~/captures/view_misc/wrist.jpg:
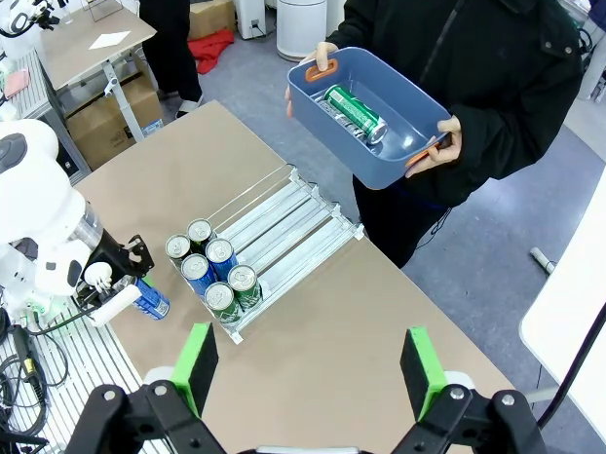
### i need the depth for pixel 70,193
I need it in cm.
35.2 cm.

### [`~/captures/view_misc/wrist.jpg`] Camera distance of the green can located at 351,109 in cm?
65.7 cm.

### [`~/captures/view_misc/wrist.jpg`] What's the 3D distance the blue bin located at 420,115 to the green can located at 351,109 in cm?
13.7 cm.

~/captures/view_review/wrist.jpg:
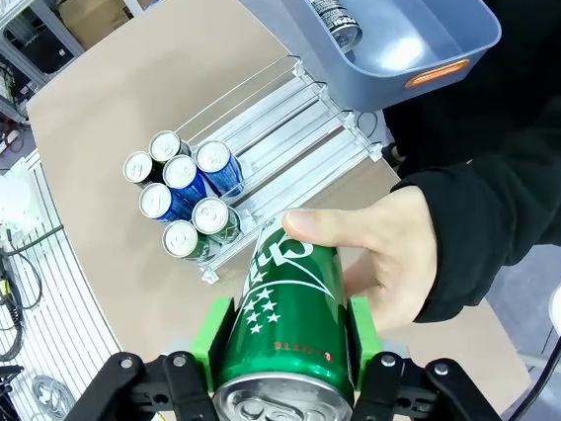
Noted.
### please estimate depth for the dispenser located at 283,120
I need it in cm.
65.5 cm.

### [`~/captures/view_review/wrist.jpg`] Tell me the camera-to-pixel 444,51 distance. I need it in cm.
40.1 cm.

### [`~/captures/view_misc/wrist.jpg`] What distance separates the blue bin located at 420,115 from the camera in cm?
63.7 cm.

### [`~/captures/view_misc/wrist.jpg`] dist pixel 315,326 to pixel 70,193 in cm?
52.8 cm.

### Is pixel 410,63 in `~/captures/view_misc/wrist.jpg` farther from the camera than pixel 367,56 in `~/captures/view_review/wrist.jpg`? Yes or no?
Yes.

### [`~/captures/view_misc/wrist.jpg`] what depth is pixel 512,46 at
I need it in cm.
48.3 cm.

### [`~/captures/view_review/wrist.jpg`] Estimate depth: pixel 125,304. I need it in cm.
60.5 cm.

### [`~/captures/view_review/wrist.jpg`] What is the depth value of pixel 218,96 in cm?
68.5 cm.

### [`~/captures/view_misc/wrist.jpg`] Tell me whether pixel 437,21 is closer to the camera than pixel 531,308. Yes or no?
Yes.

